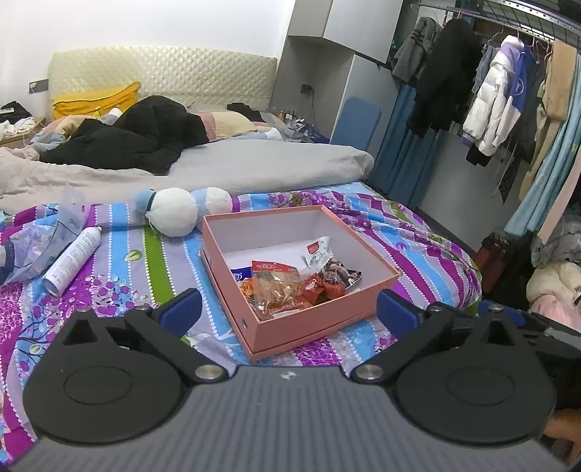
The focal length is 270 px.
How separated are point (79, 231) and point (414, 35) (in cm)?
205.4

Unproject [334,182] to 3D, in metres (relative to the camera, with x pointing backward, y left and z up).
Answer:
(-1.220, -0.199, 0.212)

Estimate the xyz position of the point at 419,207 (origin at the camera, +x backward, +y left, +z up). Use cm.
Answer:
(-262.7, -134.7, 22.0)

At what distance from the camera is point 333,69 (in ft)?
6.77

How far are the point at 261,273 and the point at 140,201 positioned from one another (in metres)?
0.39

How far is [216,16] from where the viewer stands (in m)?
1.58

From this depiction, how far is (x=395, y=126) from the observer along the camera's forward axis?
2.52 metres

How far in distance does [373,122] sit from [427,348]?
209.9 cm

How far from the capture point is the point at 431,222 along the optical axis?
246.6cm

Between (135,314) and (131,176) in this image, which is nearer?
(135,314)

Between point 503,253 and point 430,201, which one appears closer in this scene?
point 503,253

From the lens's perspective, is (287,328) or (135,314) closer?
(135,314)

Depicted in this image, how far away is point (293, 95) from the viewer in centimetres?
230.1

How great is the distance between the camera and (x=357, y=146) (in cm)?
204.6

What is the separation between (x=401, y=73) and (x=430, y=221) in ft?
5.01

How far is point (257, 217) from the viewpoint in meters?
0.67

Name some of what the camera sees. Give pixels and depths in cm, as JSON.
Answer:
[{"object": "box", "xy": [312, 329], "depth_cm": 48.0}]

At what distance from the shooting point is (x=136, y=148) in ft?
2.71
